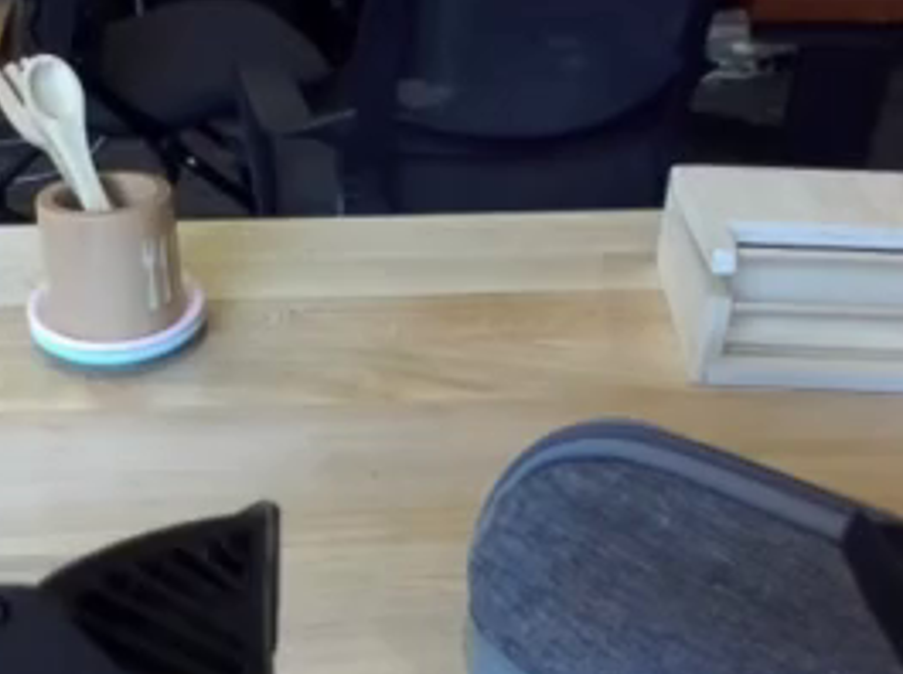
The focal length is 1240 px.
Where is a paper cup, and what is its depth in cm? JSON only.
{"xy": [110, 253], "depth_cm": 52.7}
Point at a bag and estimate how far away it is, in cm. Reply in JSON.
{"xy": [686, 662], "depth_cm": 32.7}
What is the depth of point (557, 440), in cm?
35.0
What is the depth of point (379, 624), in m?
0.419
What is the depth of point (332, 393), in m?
0.535
